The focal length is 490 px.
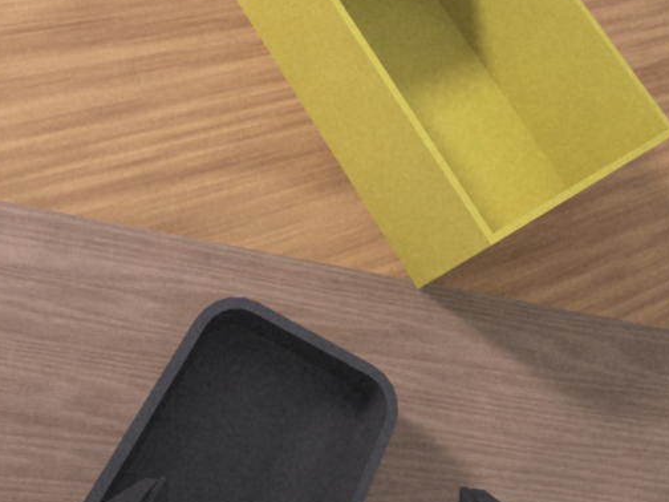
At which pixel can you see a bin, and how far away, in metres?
(467,83), 0.336 metres

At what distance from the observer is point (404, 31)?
1.105 ft

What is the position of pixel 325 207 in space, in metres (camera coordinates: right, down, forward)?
(-0.005, -0.025, 0.284)

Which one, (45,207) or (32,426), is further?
(45,207)

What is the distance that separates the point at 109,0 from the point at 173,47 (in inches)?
1.80

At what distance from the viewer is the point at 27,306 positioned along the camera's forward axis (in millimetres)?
227

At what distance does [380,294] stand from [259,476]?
11.4 cm

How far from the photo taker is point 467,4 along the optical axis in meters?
0.33

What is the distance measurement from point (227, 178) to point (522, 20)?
20.3cm

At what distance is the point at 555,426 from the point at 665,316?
0.382ft

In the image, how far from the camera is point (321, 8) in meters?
0.24

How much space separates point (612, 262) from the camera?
324 mm

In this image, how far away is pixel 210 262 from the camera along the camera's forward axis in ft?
0.84

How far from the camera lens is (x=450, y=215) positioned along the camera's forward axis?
22.6 centimetres

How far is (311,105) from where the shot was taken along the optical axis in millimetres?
293

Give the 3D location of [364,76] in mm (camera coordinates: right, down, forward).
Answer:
(14, -82, 235)

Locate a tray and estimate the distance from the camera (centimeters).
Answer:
(252, 457), 22.8 centimeters
